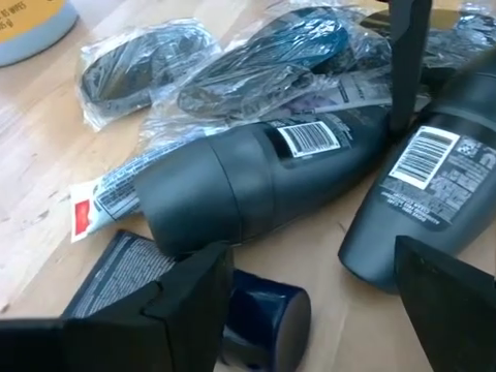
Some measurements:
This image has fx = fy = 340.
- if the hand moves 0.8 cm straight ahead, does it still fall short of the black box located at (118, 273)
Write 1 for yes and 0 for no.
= 1
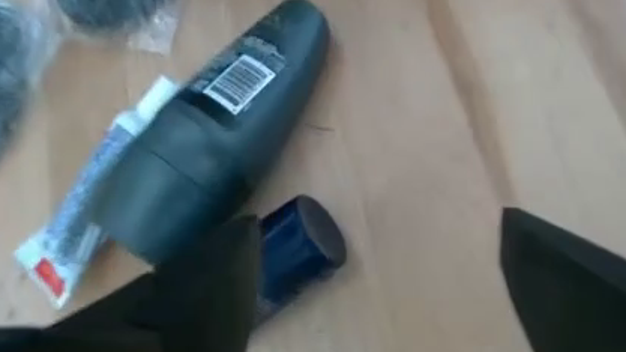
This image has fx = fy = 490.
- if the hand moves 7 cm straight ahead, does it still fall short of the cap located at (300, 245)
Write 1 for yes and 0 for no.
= 0
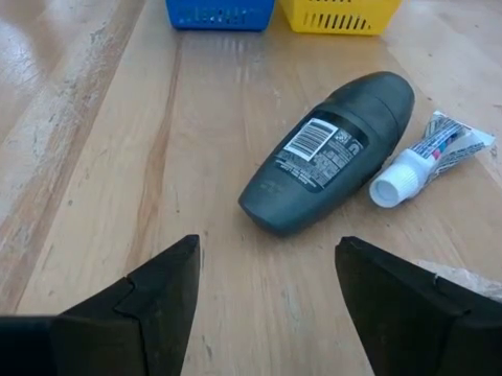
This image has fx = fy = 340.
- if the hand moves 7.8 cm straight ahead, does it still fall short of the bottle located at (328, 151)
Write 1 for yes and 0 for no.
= 0
